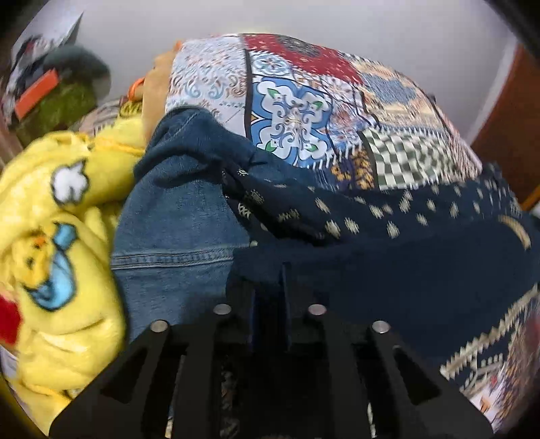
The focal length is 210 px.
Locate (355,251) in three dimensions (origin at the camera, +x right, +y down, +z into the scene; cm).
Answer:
(5.5, 2.2, 12.4)

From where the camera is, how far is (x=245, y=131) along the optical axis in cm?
23.0

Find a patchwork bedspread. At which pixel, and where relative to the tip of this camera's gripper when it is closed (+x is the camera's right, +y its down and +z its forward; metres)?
(304, 111), offset (0.048, -0.180, 0.125)

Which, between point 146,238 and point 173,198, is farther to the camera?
point 173,198

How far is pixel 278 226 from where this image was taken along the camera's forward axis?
0.14 metres

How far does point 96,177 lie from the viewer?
0.13 m

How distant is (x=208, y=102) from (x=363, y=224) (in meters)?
0.20

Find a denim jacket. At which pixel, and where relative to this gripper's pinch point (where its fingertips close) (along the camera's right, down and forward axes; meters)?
(175, 216), offset (-0.076, -0.036, 0.025)

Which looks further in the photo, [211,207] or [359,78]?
[359,78]

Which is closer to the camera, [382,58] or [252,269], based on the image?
[252,269]

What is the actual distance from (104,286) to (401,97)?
1.607 ft

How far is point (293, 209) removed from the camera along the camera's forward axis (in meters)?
0.13

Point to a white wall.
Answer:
(304, 20)

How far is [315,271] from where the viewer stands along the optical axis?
0.12 m

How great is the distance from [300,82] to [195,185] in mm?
213

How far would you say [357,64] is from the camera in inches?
13.74

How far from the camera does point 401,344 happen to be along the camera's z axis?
49 mm

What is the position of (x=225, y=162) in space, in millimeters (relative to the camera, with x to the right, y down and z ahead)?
(-39, -48, 173)

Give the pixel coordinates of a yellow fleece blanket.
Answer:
[60,237]

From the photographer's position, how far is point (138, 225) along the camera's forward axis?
0.453 ft

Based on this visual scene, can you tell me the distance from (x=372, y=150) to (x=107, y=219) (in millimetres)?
293
